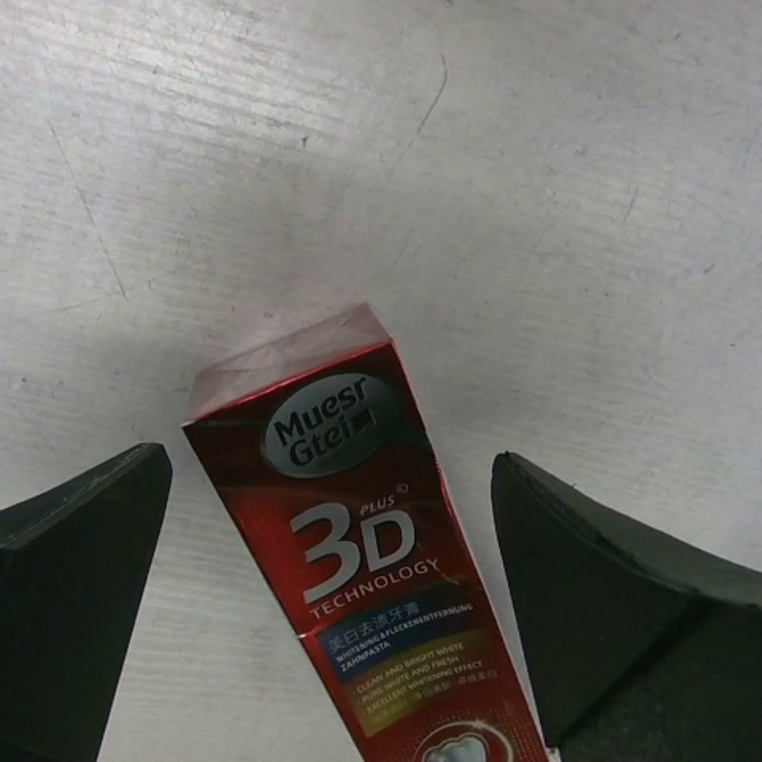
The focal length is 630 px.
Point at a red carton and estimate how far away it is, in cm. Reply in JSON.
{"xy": [307, 429], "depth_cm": 15.5}
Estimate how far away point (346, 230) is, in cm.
17.8
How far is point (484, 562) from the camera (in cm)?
22.3
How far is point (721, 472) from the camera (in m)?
0.22
